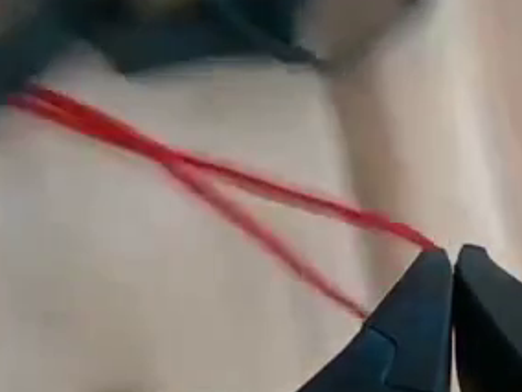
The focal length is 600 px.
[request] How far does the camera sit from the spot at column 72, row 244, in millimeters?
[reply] The range from the camera to the spot at column 72, row 244 is 153 millimeters.
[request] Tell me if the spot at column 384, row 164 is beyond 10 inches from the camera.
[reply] nope
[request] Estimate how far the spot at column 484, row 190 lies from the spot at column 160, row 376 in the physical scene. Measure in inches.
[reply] The spot at column 484, row 190 lies at a distance from the spot at column 160, row 376 of about 3.8 inches.
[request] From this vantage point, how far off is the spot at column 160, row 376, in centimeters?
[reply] The camera sees the spot at column 160, row 376 at a depth of 15.1 centimeters.
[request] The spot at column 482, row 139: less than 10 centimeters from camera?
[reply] nope
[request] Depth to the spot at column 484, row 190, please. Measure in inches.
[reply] The spot at column 484, row 190 is at a depth of 6.3 inches.
